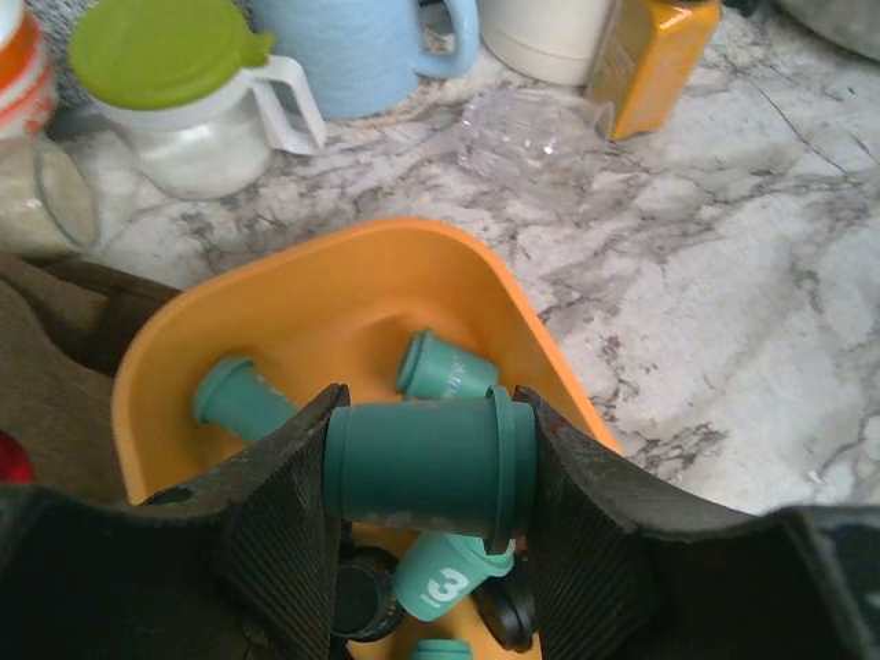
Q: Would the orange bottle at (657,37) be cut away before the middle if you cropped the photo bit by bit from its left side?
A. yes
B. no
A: B.
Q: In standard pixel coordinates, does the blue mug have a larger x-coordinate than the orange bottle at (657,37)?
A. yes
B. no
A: B.
